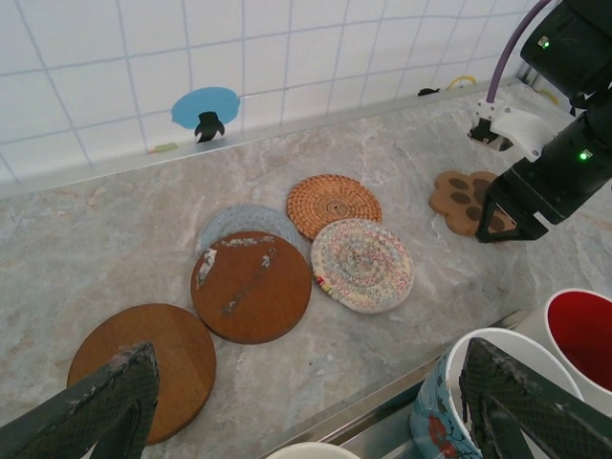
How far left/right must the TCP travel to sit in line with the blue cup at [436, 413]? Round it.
right 3 inches
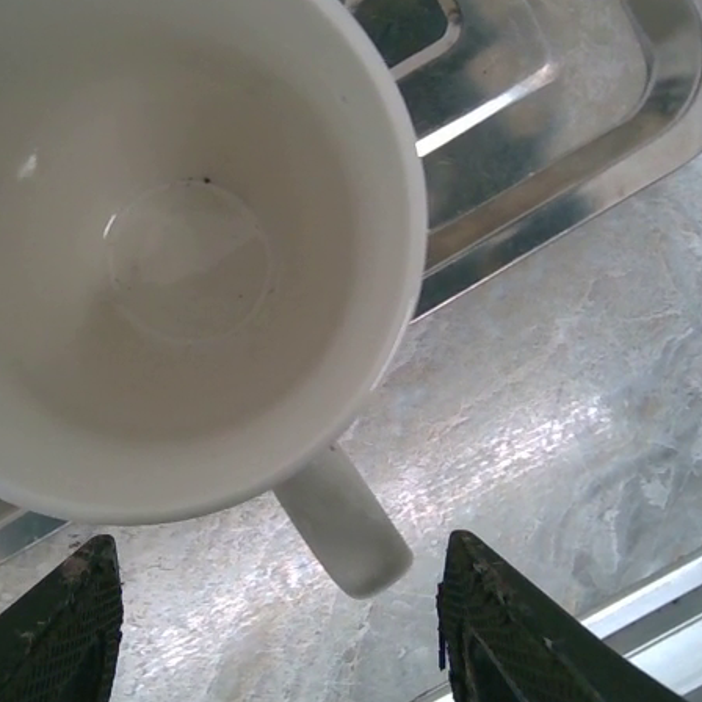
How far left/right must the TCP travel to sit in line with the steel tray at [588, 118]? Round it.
right 4 inches
